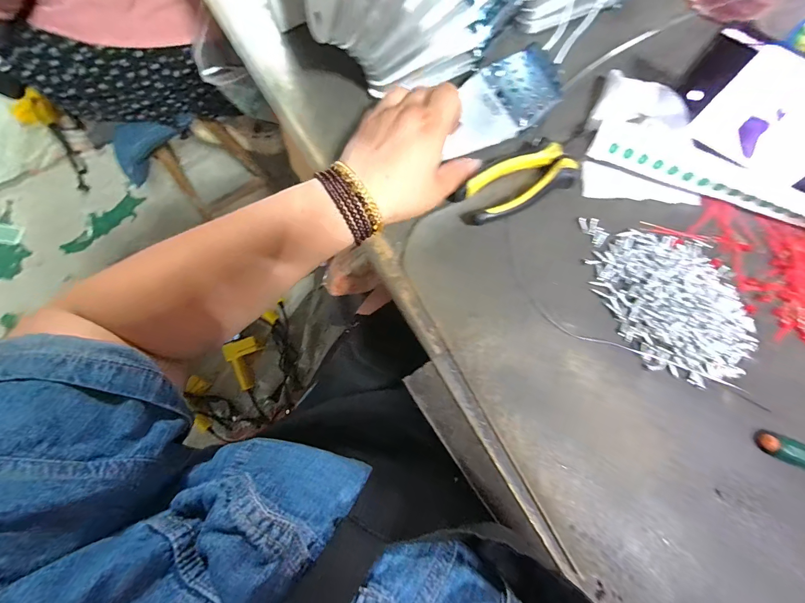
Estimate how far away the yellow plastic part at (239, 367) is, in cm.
99.2
